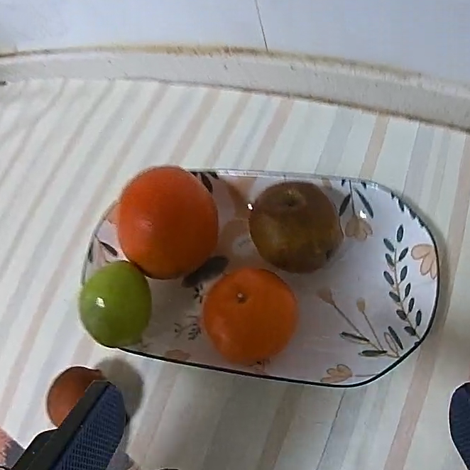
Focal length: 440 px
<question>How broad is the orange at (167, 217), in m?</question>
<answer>0.074 meters</answer>
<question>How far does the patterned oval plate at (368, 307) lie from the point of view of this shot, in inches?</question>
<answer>12.6 inches</answer>
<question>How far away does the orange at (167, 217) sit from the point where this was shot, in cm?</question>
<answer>29.4 centimeters</answer>
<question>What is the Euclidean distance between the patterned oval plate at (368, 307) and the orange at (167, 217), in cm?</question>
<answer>15.8 centimeters</answer>
